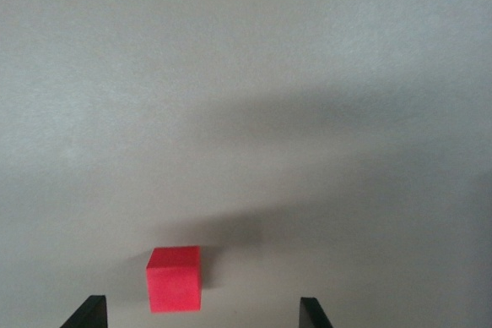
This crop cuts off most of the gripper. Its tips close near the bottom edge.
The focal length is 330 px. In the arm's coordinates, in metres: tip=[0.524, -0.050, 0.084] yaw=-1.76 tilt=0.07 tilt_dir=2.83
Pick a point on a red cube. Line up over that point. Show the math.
Red cube: at (174, 268)
Going straight down, the gripper lands at: (211, 261)
Gap right in the image ≈ -0.021 m
Gap up in the image ≈ 0.009 m, after correcting for the viewing angle (in raw pixels, the point is below the landing spot)
Image right, in the arm's axes = (cos(yaw), sin(yaw)) = (cos(-1.76), sin(-1.76)) = (-0.188, -0.982)
Image up, in the arm's axes = (-sin(yaw), cos(yaw)) = (0.982, -0.188)
Move = gap right * image right + gap up * image up = -0.021 * (-0.188, -0.982) + 0.009 * (0.982, -0.188) = (0.013, 0.019) m
Target = tip + move = (0.524, -0.050) + (0.013, 0.019) = (0.537, -0.031) m
Length of the move = sqrt(0.013^2 + 0.019^2) = 0.023 m
Lined up before the move (within 0.02 m)? 0.023 >= 0.02, so no
